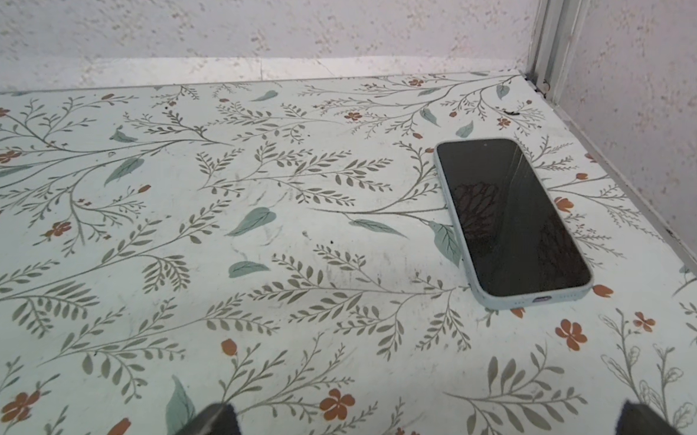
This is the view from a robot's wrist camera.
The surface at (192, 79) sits 18 inches from the camera.
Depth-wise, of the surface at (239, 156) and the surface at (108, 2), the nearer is the surface at (239, 156).
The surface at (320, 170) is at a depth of 13 inches.
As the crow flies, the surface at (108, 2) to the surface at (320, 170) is 11 inches.
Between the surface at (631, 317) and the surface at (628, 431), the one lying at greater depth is the surface at (631, 317).
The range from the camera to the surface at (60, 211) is 12 inches.
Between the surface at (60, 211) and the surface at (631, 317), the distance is 14 inches.
